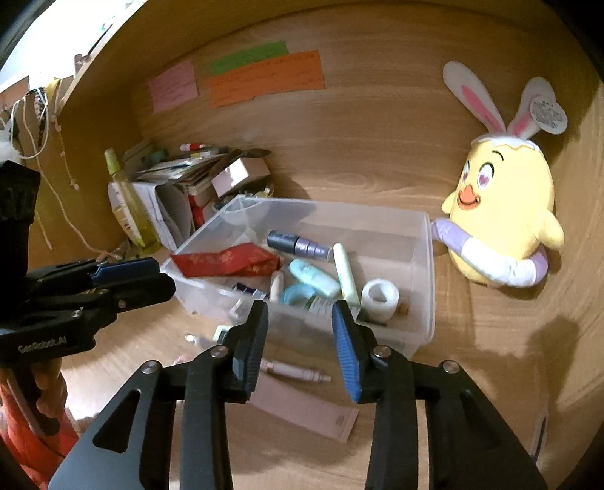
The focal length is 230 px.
From where the picture was taken, the pink tube located at [306, 411] is about 162 millimeters away.
Measured in 3D, the distance from the dark purple tube located at [298, 243] to the white roll located at [379, 298] is 126 millimeters.
For the dark purple tube located at [298, 243] versus the white roll located at [379, 298], closer to the camera is the white roll.
